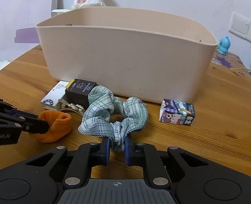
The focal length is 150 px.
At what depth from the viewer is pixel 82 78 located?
22.7 cm

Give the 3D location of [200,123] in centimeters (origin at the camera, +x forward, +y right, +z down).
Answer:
(21.0, 11.7, 3.3)

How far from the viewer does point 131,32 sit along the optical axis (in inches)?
5.95

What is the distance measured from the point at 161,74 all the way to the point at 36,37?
755 mm

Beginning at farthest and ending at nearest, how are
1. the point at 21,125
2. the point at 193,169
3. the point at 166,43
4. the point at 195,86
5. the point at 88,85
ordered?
the point at 88,85
the point at 195,86
the point at 166,43
the point at 21,125
the point at 193,169

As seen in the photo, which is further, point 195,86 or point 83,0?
point 83,0

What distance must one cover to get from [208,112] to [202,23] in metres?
0.435

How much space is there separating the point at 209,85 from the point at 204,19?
1.161 feet

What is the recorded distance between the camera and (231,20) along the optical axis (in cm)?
40.4

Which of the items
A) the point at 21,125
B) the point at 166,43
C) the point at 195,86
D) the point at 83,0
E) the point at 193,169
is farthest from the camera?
the point at 83,0

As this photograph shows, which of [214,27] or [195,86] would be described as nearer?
[195,86]

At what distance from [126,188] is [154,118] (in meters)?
0.166

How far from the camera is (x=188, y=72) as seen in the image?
0.172 m

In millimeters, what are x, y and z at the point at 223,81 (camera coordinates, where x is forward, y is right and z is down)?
(307, 242, -50)

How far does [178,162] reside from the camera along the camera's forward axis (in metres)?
0.072

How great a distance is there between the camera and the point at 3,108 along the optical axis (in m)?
0.134

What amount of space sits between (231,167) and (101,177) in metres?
0.175

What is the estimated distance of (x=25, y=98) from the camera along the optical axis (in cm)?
23.2

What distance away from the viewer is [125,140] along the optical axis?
0.124 metres

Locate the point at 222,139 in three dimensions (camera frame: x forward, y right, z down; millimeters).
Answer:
(187, 147, 56)

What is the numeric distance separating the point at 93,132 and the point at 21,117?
79mm

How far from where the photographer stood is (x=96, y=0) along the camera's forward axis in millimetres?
451

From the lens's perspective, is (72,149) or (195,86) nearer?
(72,149)
